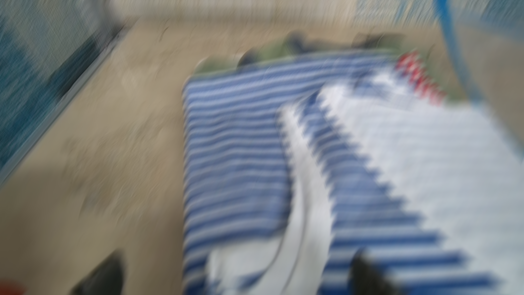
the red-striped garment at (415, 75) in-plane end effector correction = Right: 160 millimeters, up: 37 millimeters
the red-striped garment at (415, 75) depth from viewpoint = 207 millimeters
